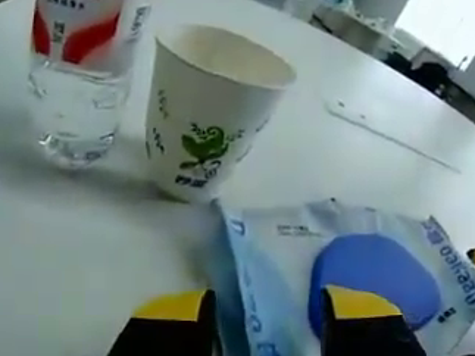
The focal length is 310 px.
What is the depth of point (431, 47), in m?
3.241
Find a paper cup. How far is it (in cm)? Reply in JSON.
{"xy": [218, 83], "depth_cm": 12.0}
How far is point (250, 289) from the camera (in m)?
0.132
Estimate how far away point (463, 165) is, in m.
0.500
